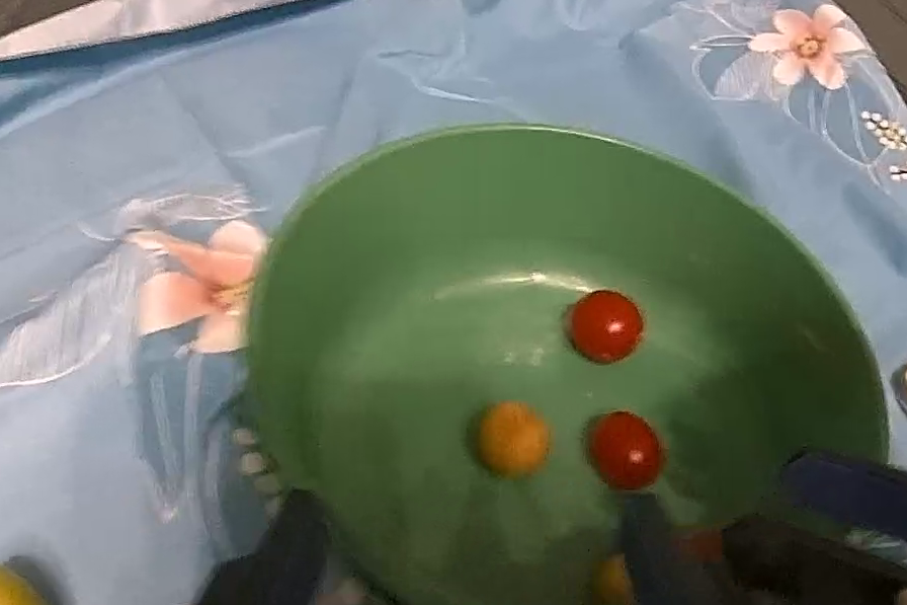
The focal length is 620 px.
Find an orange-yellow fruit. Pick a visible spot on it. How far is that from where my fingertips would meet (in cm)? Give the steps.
Where the fingertips would meet: at (480, 510), depth ≈ 13.1 cm
Orange-yellow fruit: at (512, 437), depth ≈ 22.1 cm
Ahead = object depth - fingertip depth = 22.1 - 13.1 = 9.0 cm
Right of the fingertips ≈ 1.1 cm
Down from the fingertips ≈ -0.3 cm
Distance = √(ahead² + right² + down²) = √(9.0² + 1.1² + (-0.3)²) = 9.1 cm
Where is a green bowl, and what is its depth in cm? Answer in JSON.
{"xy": [379, 254], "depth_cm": 23.8}
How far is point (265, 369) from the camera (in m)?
0.161
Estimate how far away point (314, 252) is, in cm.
20.4
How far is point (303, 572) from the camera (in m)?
0.098
